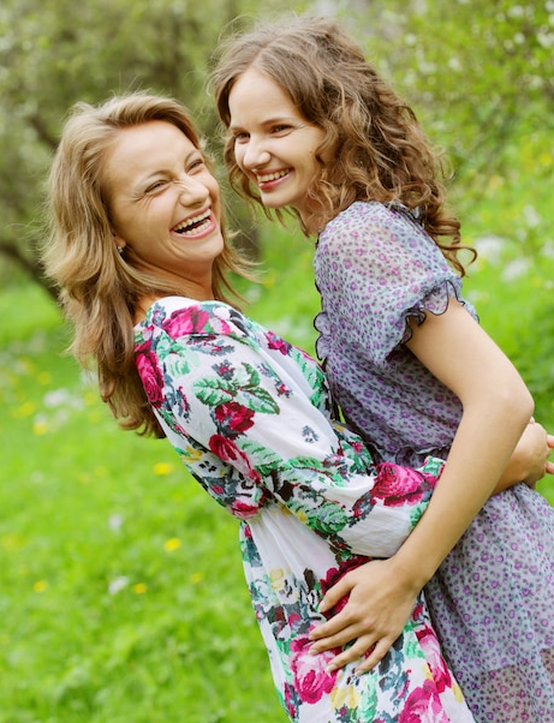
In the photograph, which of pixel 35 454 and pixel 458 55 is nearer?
pixel 458 55

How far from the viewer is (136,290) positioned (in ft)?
7.08

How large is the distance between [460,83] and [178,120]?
2.38 metres

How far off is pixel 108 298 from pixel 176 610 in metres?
2.55

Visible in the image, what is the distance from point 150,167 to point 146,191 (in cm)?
6

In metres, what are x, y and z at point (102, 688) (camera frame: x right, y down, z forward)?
(-0.74, 1.39, 4.00)

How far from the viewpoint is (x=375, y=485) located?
1815 mm

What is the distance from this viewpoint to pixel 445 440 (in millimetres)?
1919

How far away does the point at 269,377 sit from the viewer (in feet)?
5.94

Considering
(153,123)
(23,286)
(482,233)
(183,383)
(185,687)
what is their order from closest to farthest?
1. (183,383)
2. (153,123)
3. (185,687)
4. (482,233)
5. (23,286)

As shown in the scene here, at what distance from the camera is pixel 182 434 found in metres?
1.87

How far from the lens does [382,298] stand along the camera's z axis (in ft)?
5.79

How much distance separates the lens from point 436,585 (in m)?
1.92

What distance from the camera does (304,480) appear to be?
177cm

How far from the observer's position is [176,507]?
217 inches

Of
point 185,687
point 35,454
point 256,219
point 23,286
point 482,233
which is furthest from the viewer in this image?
point 23,286

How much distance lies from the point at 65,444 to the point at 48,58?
5.60 metres

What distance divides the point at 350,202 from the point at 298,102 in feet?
0.84

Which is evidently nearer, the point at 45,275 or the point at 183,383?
the point at 183,383

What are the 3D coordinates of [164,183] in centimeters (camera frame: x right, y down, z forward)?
(-26, -41, 218)

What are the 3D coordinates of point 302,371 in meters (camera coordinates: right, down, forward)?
(0.05, 0.02, 1.97)

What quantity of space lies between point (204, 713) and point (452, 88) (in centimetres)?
292

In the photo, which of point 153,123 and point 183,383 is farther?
point 153,123
